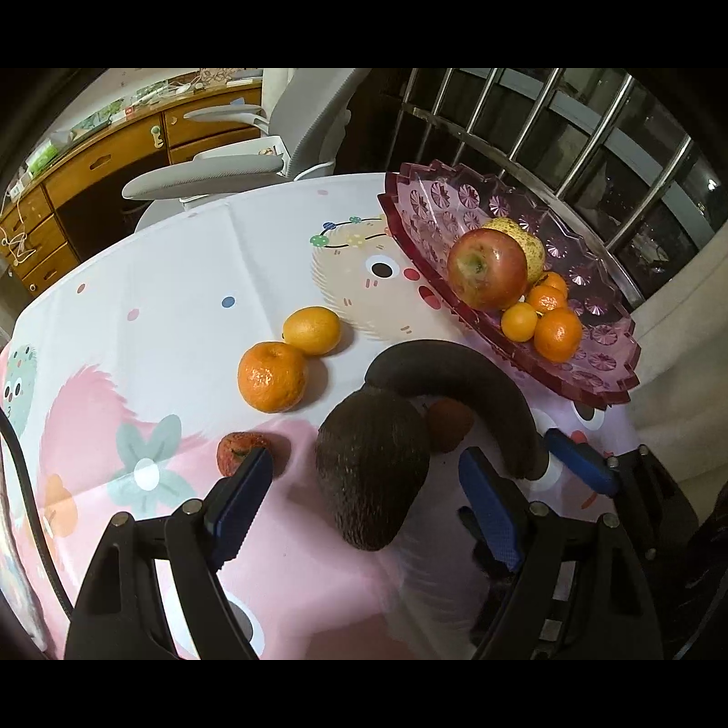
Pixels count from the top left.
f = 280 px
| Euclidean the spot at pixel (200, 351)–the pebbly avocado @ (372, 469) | 5.5 inches. |
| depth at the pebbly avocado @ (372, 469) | 4.4 inches. |
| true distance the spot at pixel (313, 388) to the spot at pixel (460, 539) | 5.4 inches. |
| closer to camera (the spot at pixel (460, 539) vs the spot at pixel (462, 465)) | The spot at pixel (462, 465). |
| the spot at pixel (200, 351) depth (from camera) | 6.7 inches. |
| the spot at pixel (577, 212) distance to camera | 11.9 inches. |
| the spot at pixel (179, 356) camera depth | 6.5 inches. |
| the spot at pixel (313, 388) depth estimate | 6.9 inches. |
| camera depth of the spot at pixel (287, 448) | 6.2 inches. |
